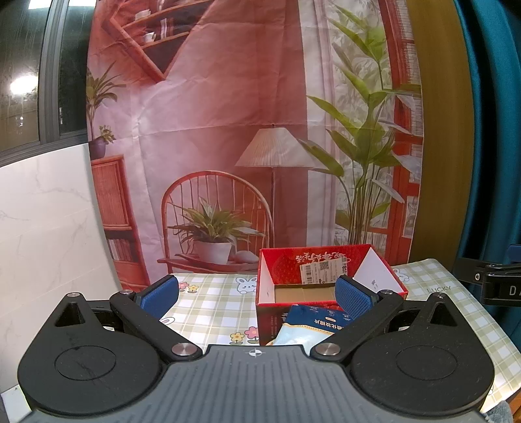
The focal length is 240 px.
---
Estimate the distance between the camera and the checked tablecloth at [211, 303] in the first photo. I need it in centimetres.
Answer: 62.1 centimetres
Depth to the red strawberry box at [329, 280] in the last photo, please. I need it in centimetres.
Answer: 63.8 centimetres
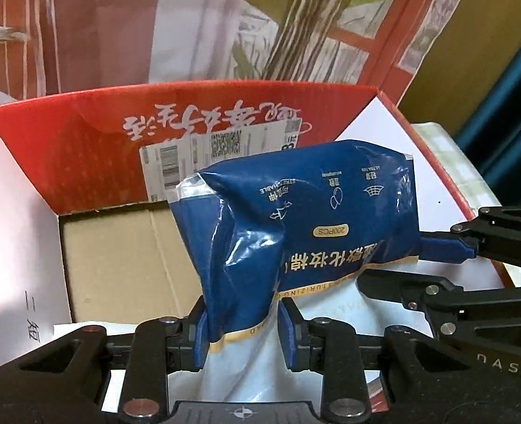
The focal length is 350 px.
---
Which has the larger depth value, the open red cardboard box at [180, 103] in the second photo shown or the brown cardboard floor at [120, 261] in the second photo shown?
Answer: The brown cardboard floor
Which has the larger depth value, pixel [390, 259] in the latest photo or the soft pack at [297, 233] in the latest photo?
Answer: Pixel [390, 259] in the latest photo
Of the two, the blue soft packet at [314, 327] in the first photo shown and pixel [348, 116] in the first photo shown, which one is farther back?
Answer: Pixel [348, 116] in the first photo shown
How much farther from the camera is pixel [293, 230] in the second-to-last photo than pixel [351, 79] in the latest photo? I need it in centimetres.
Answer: 33.7 centimetres
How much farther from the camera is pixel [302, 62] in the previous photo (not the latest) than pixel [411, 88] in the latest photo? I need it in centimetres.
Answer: 8.6 centimetres
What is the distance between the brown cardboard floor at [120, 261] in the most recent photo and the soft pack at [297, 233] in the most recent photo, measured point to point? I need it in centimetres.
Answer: 16.8 centimetres
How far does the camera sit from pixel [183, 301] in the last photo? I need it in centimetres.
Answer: 25.2 centimetres
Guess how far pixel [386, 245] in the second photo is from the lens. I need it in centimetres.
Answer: 17.3 centimetres
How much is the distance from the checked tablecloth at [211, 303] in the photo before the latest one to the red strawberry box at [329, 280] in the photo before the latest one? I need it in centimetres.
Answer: 32.7 centimetres
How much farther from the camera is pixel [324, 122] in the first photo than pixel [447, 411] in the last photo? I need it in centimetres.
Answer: 60.1 centimetres
